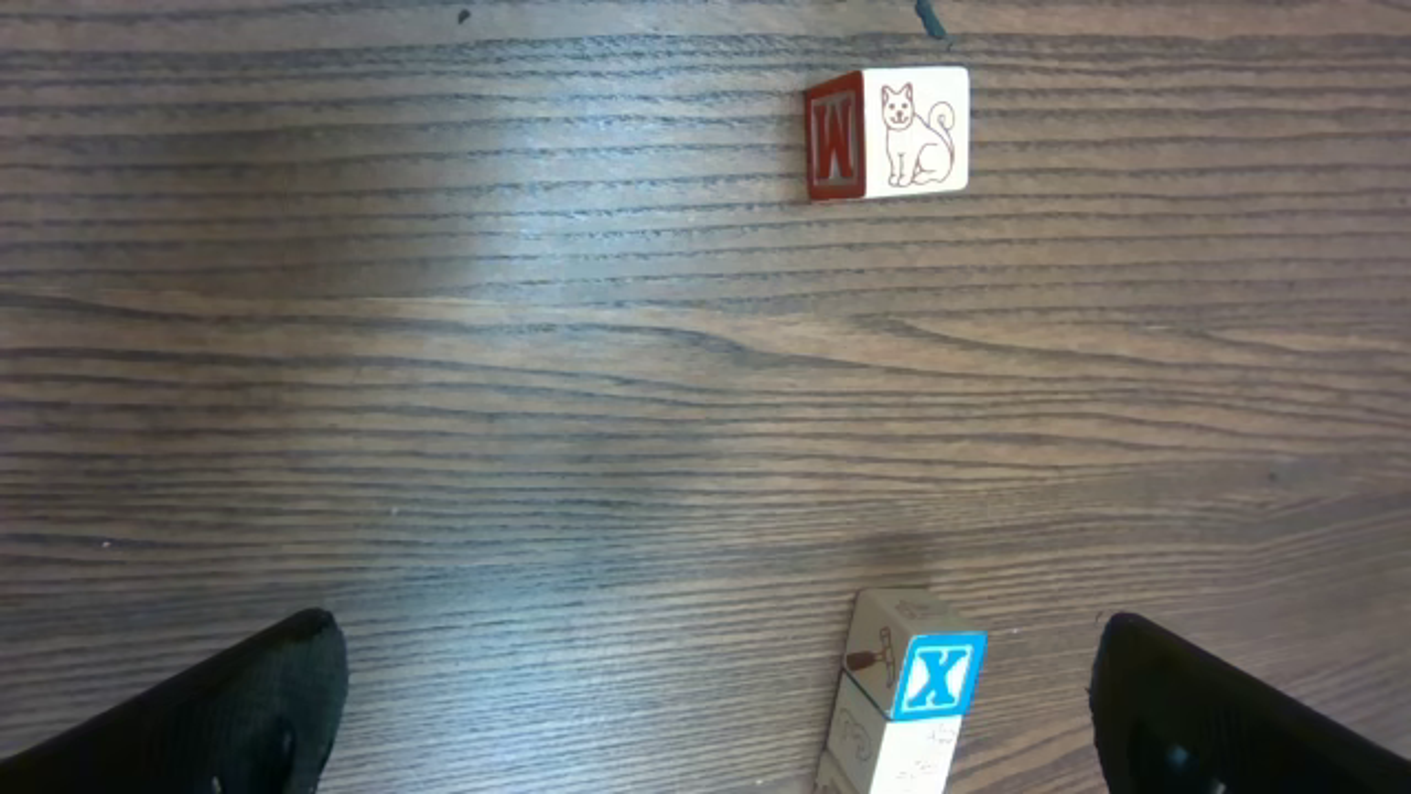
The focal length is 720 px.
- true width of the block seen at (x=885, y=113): 1.1 inches
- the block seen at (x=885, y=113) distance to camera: 6.7 inches
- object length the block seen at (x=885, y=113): 1.6 inches
